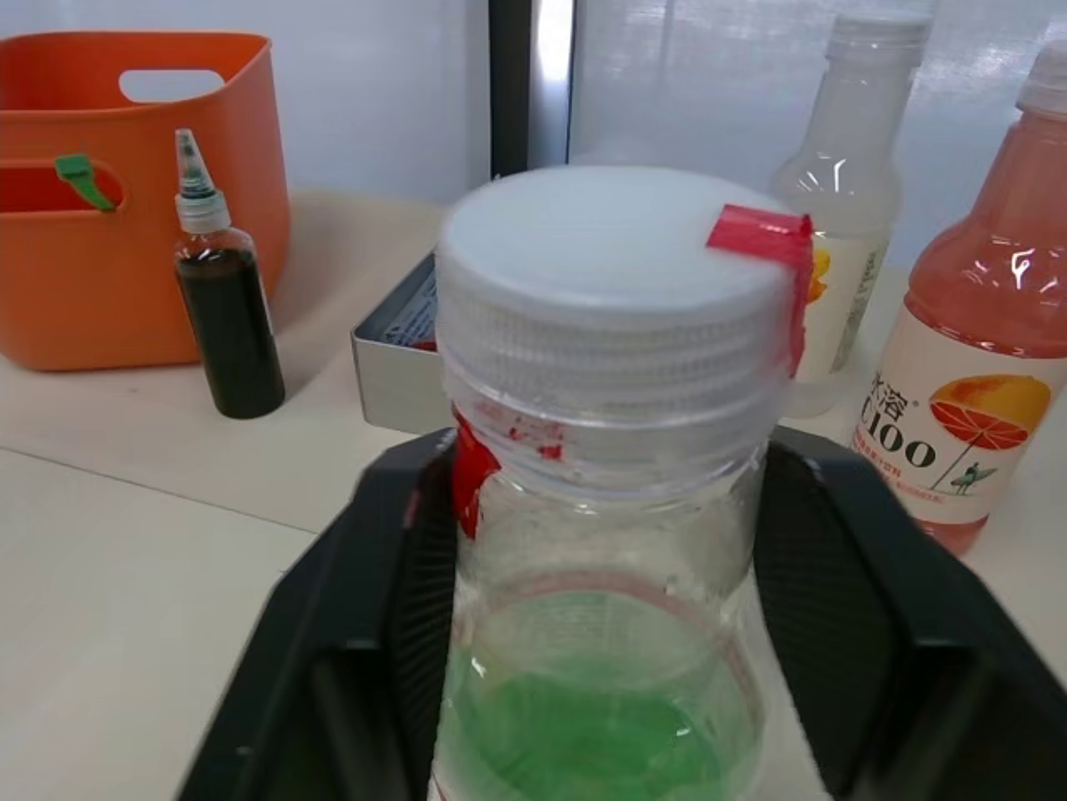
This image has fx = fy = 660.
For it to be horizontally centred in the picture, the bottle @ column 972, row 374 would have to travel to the left.
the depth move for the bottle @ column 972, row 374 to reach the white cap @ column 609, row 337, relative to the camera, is closer
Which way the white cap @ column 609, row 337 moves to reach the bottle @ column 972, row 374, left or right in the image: right.
